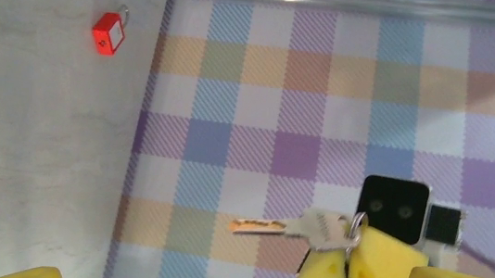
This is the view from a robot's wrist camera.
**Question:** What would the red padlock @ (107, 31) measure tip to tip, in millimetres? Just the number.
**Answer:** 59

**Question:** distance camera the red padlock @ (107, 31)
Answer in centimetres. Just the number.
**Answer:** 46

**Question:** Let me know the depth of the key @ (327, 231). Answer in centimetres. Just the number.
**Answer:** 16

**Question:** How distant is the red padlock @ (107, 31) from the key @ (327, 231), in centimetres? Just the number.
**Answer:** 41

